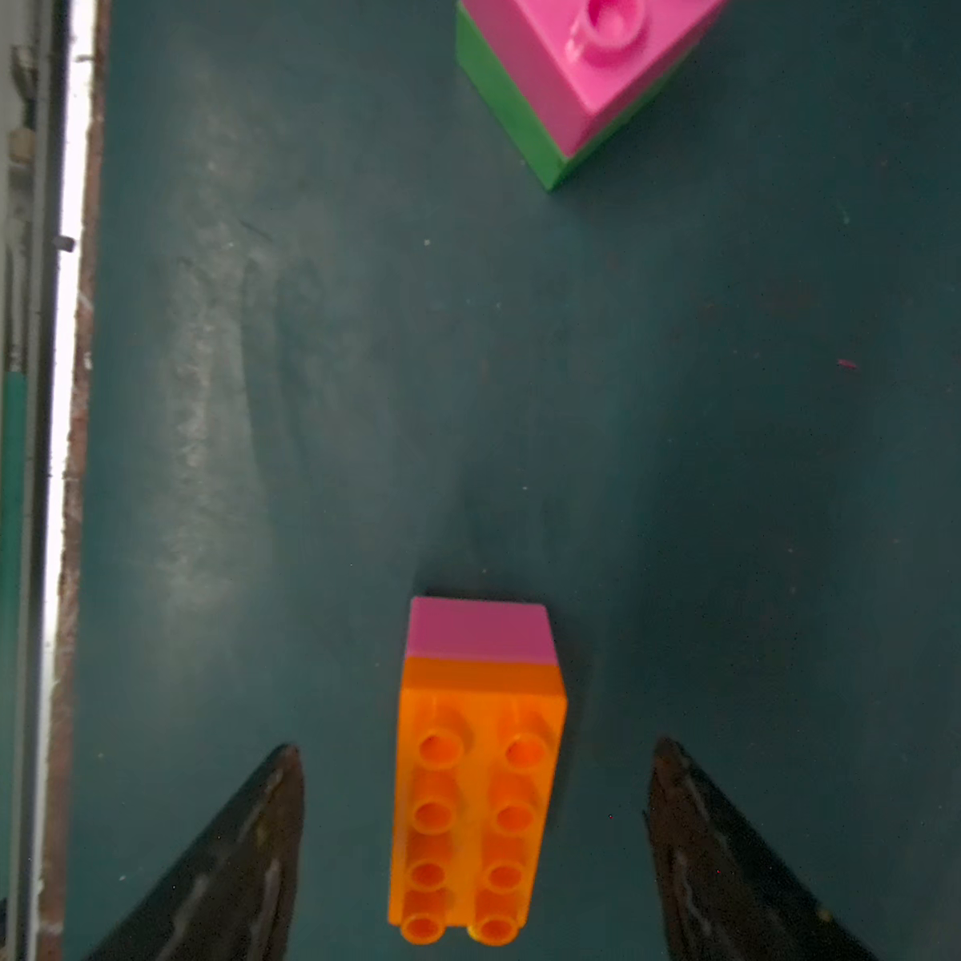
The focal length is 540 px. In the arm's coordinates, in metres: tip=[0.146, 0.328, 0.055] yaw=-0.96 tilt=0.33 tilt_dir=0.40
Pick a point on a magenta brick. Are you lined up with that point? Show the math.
Magenta brick: at (496, 632)
Spot straight below the gripper: (474, 750)
Gap right in the image ~ 0.007 m
Gap up in the image ~ 0.015 m
Image right, in the arm's axes = (cos(yaw), sin(yaw)) = (cos(-0.96), sin(-0.96)) = (0.574, -0.819)
Image up, in the arm's axes = (-sin(yaw), cos(yaw)) = (0.819, 0.574)
Move = gap right * image right + gap up * image up = 0.007 * (0.574, -0.819) + 0.015 * (0.819, 0.574) = (0.016, 0.003) m
Goal = tip + move = (0.146, 0.328) + (0.016, 0.003) = (0.162, 0.331) m
Length of the move = sqrt(0.016**2 + 0.003**2) = 0.016 m
Lined up (within 0.02 m)? 0.016 < 0.02, so yes
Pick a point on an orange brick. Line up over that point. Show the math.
Orange brick: at (480, 715)
Spot straight below the gripper: (474, 750)
Gap right in the image ~ 0.001 m
Gap up in the image ~ 0.007 m
Image right, in the arm's axes = (cos(yaw), sin(yaw)) = (cos(-0.96), sin(-0.96)) = (0.574, -0.819)
Image up, in the arm's axes = (-sin(yaw), cos(yaw)) = (0.819, 0.574)
Move = gap right * image right + gap up * image up = 0.001 * (0.574, -0.819) + 0.007 * (0.819, 0.574) = (0.006, 0.003) m
Goal = tip + move = (0.146, 0.328) + (0.006, 0.003) = (0.152, 0.331) m
Length of the move = sqrt(0.006**2 + 0.003**2) = 0.007 m
Lined up to begin with (within 0.02 m)? 0.007 < 0.02, so yes
